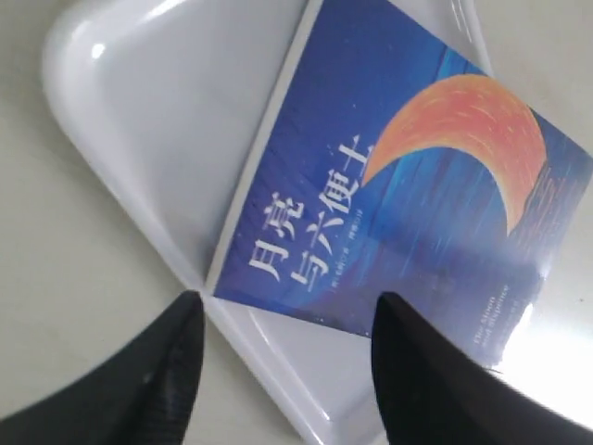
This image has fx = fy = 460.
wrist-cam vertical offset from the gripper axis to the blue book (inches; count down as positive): -0.2
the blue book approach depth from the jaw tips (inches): 4.6
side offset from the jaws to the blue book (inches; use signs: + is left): -2.2
